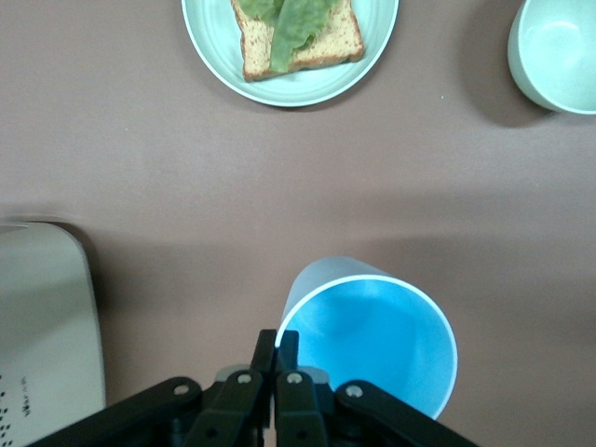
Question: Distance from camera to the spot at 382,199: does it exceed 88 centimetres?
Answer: no

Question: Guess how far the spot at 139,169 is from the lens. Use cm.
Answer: 37.7 centimetres

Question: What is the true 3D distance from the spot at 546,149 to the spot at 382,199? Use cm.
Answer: 17.4 centimetres

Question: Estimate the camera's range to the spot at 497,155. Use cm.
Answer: 36.8 centimetres

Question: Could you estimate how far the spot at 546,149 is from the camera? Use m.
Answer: 0.367 metres

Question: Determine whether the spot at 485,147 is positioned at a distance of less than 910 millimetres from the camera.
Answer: yes

